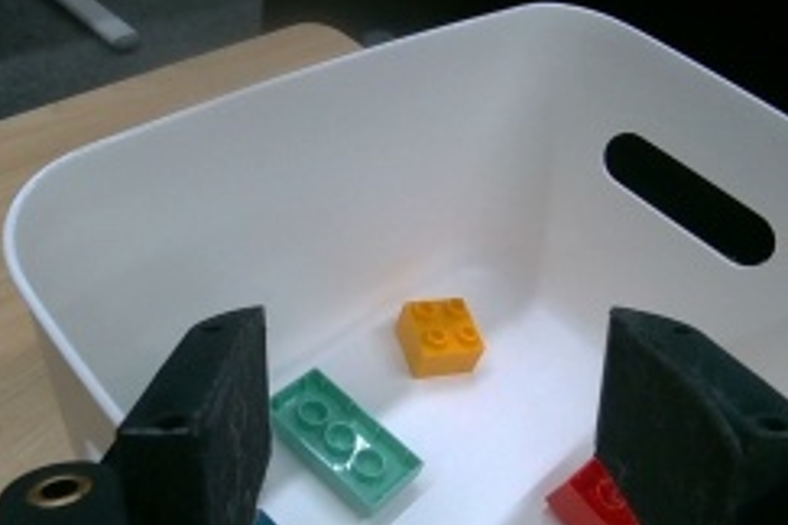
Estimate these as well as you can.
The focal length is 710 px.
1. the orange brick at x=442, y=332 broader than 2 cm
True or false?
true
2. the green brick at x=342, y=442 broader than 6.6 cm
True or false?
false
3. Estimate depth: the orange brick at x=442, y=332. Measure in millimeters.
325 mm
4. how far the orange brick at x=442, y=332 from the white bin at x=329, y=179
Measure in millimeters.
98 mm
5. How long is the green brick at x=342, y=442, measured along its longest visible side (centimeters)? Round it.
6 cm
